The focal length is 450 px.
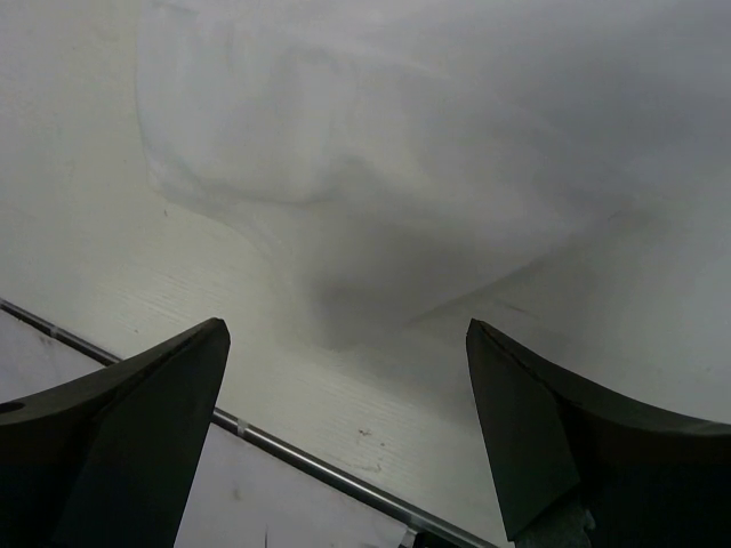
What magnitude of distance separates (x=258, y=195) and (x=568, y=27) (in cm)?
12.8

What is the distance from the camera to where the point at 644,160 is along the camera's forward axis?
0.134m

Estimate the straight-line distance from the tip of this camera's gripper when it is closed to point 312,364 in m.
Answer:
0.093

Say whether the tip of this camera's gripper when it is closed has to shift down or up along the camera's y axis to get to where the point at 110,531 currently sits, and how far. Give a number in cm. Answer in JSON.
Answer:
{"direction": "down", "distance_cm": 3.1}

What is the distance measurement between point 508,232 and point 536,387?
0.081 metres

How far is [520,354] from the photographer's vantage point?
11.1cm

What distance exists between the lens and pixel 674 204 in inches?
5.38

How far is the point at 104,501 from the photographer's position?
80 millimetres

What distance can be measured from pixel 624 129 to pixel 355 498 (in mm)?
247

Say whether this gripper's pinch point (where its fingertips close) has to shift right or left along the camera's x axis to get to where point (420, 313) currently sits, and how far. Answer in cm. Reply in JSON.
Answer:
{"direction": "right", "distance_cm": 3.0}

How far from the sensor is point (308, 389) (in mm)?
247

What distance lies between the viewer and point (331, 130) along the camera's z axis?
166mm

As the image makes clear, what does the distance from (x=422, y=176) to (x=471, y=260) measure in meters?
0.037

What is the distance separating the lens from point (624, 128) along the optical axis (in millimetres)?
132

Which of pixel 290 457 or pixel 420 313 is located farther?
pixel 290 457

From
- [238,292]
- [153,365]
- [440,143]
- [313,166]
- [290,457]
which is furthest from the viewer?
[290,457]

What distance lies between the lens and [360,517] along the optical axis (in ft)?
0.939

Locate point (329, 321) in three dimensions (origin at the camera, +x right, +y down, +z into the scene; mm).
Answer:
(-17, 19, 215)

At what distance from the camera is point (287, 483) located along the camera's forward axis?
0.300 meters

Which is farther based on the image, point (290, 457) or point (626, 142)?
point (290, 457)

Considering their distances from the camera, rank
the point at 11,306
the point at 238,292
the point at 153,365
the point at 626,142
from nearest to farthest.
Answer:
the point at 153,365, the point at 626,142, the point at 238,292, the point at 11,306

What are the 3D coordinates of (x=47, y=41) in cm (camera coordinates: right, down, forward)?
(-13.8, -10.3, 19.1)

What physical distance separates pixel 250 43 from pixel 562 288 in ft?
0.473

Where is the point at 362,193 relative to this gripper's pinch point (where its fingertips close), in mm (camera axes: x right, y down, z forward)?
(5, -51, 25)

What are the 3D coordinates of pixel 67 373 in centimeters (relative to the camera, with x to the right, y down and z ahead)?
(-23.2, 7.2, 34.5)

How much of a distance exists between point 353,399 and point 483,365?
0.119 meters

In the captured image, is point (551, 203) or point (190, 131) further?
point (190, 131)
